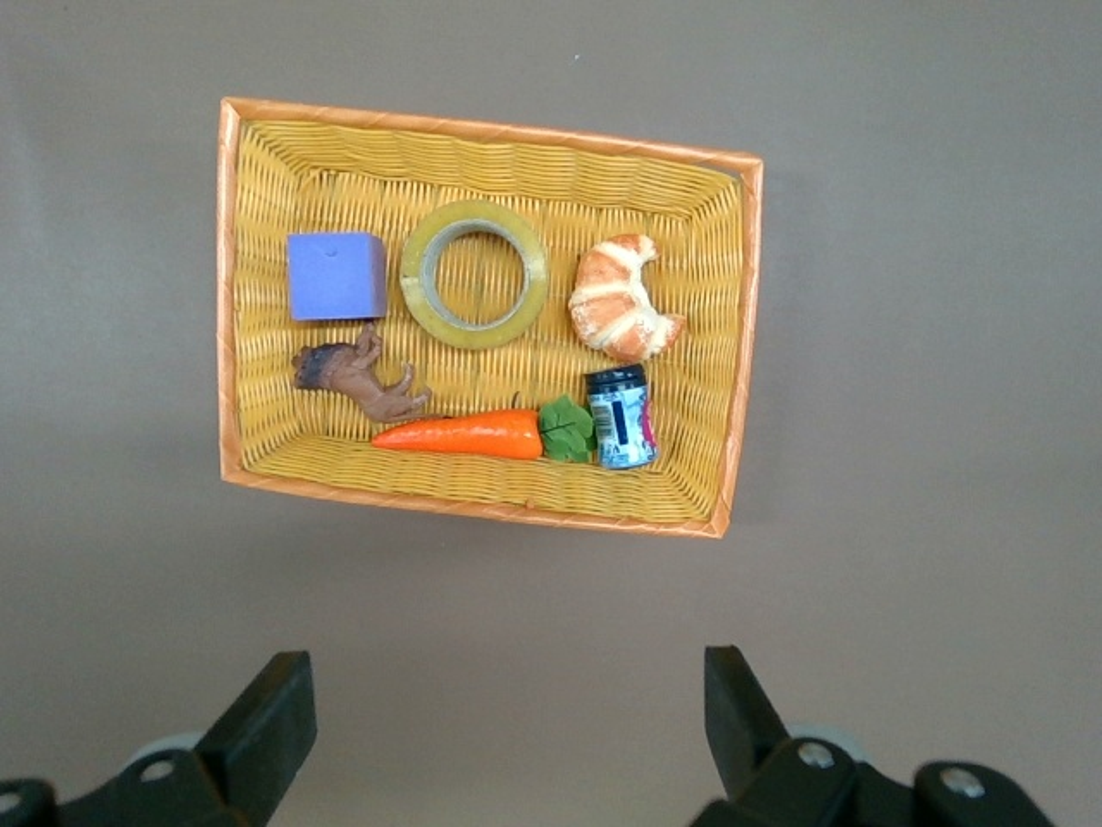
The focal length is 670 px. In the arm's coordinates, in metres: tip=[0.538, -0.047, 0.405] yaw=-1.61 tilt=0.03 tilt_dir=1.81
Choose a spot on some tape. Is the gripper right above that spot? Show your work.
Tape: at (457, 219)
Going straight down, the gripper lands at: (552, 431)
Offset right in the image ≈ -0.071 m
Offset up in the image ≈ 0.165 m
Image right, in the arm's axes = (cos(yaw), sin(yaw)) = (cos(-1.61), sin(-1.61)) = (-0.039, -0.999)
Image up, in the arm's axes = (-sin(yaw), cos(yaw)) = (0.999, -0.039)
Move = offset right × image right + offset up × image up = -0.071 × (-0.039, -0.999) + 0.165 × (0.999, -0.039) = (0.168, 0.064) m
New position = tip + move = (0.538, -0.047) + (0.168, 0.064) = (0.706, 0.017) m
Distance to move = √(0.168² + 0.064²) = 0.180 m
Lined up (within 0.02 m)? 0.180 ≥ 0.02, so no
